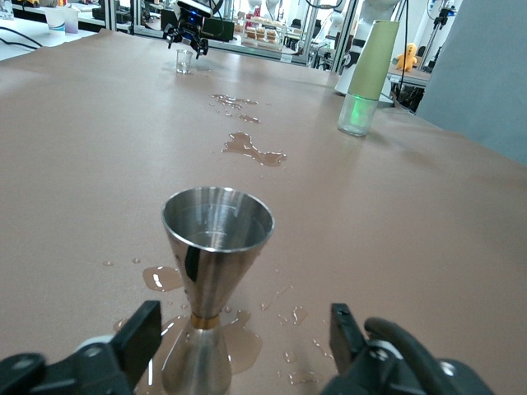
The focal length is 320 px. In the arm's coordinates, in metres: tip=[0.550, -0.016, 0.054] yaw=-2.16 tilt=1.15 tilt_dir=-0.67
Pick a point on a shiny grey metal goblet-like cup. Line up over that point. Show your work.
Shiny grey metal goblet-like cup: pixel (218, 228)
Going straight down, the gripper lands at: (246, 321)
Offset right in the picture: about -0.020 m
Offset up in the picture: about 0.017 m
Picture right, in the arm's axes = (cos(yaw), sin(yaw)) = (cos(-2.16), sin(-2.16)) = (-0.556, -0.831)
Picture up, in the arm's axes = (-sin(yaw), cos(yaw)) = (0.831, -0.556)
Move = offset right * picture right + offset up * picture up = -0.020 * (-0.556, -0.831) + 0.017 * (0.831, -0.556) = (0.025, 0.007) m
Target = tip + move = (0.550, -0.016) + (0.025, 0.007) = (0.575, -0.009) m
Length of the move = sqrt(0.025^2 + 0.007^2) = 0.026 m
Lined up to begin with (within 0.02 m)? 0.026 >= 0.02, so no
